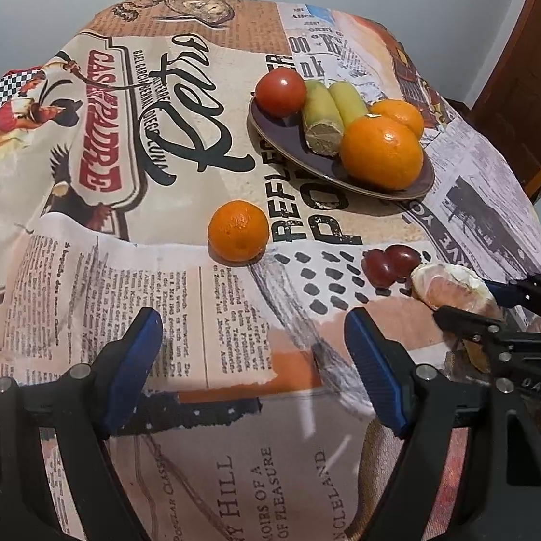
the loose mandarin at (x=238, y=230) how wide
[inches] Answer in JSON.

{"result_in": 1.4}

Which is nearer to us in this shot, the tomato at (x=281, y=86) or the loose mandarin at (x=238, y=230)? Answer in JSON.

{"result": "loose mandarin"}

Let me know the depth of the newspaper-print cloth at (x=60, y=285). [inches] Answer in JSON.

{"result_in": 5.3}

